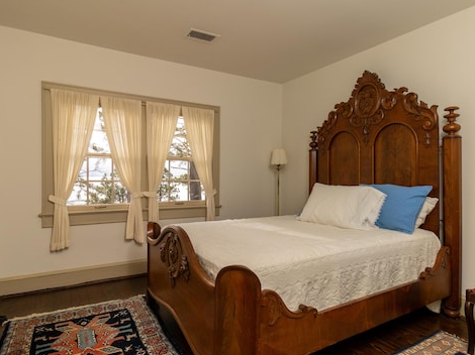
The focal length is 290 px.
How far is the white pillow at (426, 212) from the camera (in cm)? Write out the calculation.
Edge pixels: (433, 197), (416, 228)
Physical size ≈ 31.8 cm
Size in the image = sqrt((433 - 416)^2 + (228 - 197)^2) = 35 px
Distance = focal length * physical size / size in the image = 290 * 31.8 / 35 = 263.5 cm
